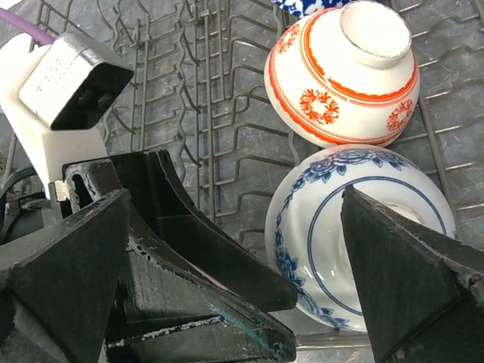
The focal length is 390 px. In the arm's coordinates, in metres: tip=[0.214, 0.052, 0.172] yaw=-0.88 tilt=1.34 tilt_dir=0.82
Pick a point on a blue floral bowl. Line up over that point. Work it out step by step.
Blue floral bowl: pixel (306, 249)
Spot straight below the gripper: (302, 235)
Gap right in the picture ~ 0.001 m
Gap up in the picture ~ -0.008 m
Picture right, in the arm's axes = (cos(yaw), sin(yaw)) = (cos(-0.88), sin(-0.88)) = (0.637, -0.771)
Picture up, in the arm's axes = (-sin(yaw), cos(yaw)) = (0.771, 0.637)
Move = gap right * picture right + gap up * picture up = 0.001 * (0.637, -0.771) + (-0.008) * (0.771, 0.637) = (-0.006, -0.006) m
Goal = tip + move = (0.214, 0.052) + (-0.006, -0.006) = (0.208, 0.046) m
Distance to move = sqrt((-0.006)**2 + (-0.006)**2) = 0.008 m
Lined up already (within 0.02 m)? 0.008 < 0.02, so yes
